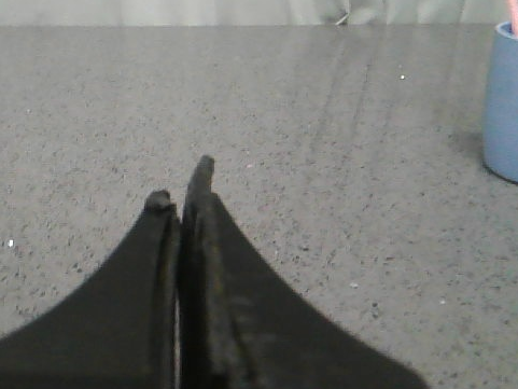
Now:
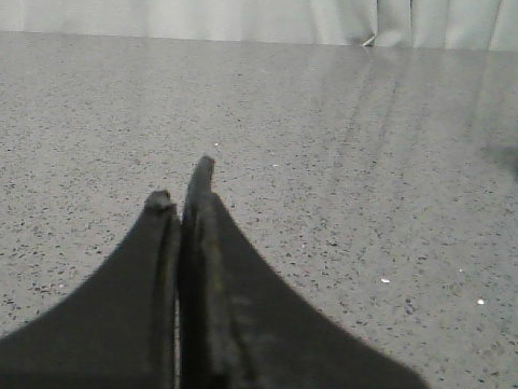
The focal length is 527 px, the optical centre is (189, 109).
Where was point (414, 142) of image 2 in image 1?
[383, 132]
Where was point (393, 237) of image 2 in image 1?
[362, 238]
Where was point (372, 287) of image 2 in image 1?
[341, 292]
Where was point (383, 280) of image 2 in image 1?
[352, 284]
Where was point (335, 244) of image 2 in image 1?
[307, 248]
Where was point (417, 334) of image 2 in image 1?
[382, 338]
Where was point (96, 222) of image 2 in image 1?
[76, 238]
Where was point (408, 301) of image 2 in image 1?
[375, 305]
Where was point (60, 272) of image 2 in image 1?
[43, 295]
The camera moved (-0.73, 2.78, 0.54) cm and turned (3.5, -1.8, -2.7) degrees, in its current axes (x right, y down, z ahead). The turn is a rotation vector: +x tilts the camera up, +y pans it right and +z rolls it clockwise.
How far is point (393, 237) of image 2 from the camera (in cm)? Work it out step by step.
Match in image 1: (362, 238)
Lens distortion: small
With the camera's turn undone = (362, 238) rotated by (-3.5, 1.8, 2.7) degrees = (377, 283)
Shift in y = 283 - 237 = 46 px
Pixels from centre = 283 - 109 = 174 px
Depth = (focal length * move down - pixels from centre * move ahead) / shift = (527 * 2.78 - 174 * 0.54) / 46 = (1465.06 - 93.96) / 46 = 1371.1 / 46 = 29.8 cm
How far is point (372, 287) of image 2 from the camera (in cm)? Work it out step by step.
Match in image 1: (341, 292)
Lens distortion: small
With the camera's turn undone = (341, 292) rotated by (-3.5, 1.8, 2.7) degrees = (353, 339)
Shift in y = 339 - 287 = 52 px
Pixels from centre = 339 - 109 = 230 px
Depth = (focal length * move down - pixels from centre * move ahead) / shift = (527 * 2.78 - 230 * 0.54) / 52 = (1465.06 - 124.2) / 52 = 1340.86 / 52 = 25.8 cm
